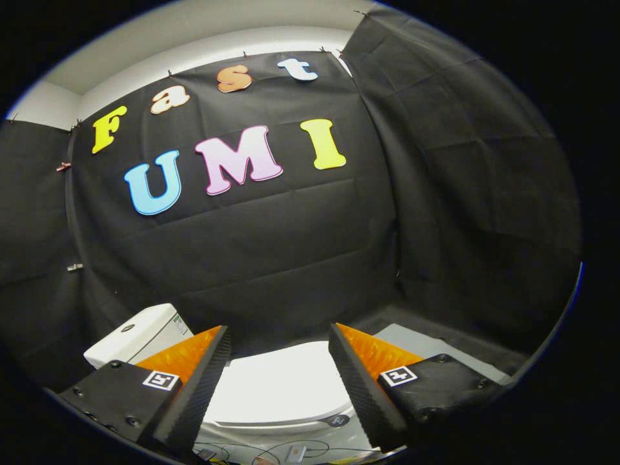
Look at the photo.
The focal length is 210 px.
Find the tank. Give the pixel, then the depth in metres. column 135, row 335, 0.258 m
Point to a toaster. no toaster visible
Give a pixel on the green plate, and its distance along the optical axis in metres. can't see any green plate
